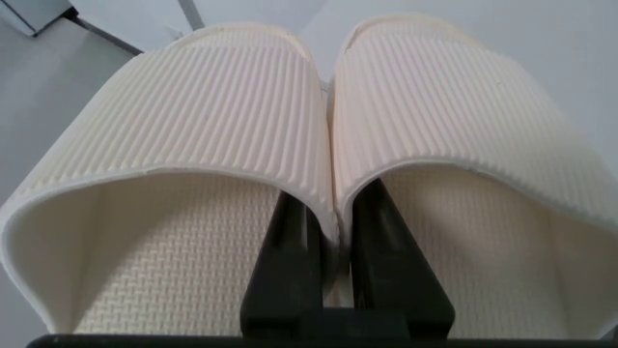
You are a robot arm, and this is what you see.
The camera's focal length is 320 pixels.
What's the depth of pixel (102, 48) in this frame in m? Roughly 1.38 m
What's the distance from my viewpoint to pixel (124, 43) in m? Roughly 1.26 m
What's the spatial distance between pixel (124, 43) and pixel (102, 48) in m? Roughly 0.20 m
